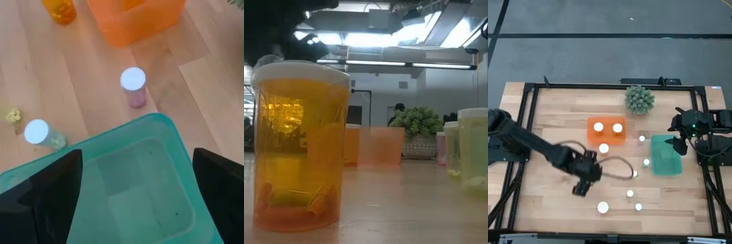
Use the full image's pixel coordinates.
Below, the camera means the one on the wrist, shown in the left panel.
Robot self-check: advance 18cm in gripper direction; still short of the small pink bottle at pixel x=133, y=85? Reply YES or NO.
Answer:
NO
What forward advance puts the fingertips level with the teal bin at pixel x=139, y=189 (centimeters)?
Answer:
11.5
